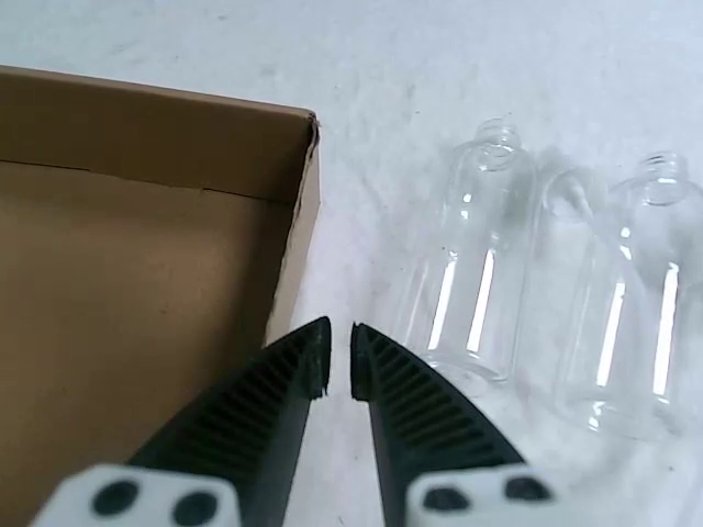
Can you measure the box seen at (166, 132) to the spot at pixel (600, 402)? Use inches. Straight line: 8 in.
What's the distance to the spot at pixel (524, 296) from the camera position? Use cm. The camera is 20 cm from the spot at pixel (524, 296).
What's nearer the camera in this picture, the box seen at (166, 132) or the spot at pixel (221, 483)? It looks like the spot at pixel (221, 483) is nearer.
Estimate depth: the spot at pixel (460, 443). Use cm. About 9 cm.
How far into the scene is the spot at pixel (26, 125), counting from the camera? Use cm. It's about 20 cm away.
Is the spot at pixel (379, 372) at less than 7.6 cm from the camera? no
